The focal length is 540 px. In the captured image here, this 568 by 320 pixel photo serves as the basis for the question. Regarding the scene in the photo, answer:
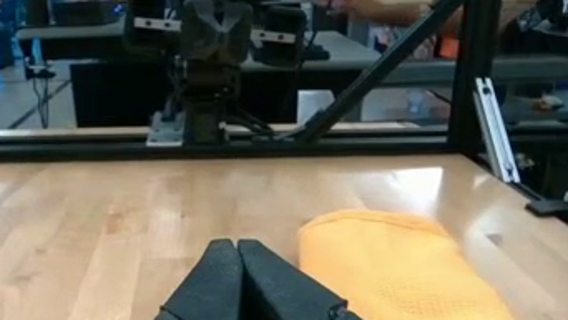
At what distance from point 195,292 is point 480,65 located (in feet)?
2.476

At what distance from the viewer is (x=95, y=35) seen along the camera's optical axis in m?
1.115

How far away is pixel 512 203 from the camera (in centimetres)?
68.1

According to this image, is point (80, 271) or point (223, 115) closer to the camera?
point (80, 271)

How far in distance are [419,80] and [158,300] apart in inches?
31.40

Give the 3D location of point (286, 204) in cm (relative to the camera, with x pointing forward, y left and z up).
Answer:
(64.8, 0.0, -5.4)

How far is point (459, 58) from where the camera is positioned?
31.14 inches

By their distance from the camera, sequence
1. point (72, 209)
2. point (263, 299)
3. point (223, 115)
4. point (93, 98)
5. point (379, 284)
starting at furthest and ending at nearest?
point (93, 98) → point (223, 115) → point (72, 209) → point (379, 284) → point (263, 299)

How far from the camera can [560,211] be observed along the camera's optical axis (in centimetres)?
65.0

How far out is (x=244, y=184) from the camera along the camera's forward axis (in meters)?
0.701

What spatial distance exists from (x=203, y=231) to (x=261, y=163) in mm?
215

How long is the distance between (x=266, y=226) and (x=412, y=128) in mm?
380

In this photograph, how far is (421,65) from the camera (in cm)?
110.6

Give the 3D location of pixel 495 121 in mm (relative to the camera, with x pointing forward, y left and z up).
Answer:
(753, -267, 48)

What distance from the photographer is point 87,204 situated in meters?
0.637

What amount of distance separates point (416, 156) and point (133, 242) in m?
0.448

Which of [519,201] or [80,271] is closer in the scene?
[80,271]

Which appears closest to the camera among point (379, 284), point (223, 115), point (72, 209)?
point (379, 284)

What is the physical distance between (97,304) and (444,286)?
0.283 metres

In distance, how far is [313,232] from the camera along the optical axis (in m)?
0.499

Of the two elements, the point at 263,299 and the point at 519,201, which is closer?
the point at 263,299

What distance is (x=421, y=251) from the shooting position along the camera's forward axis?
1.578 feet

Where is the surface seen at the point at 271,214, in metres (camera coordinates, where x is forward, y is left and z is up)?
(0.622, 0.017, -0.063)
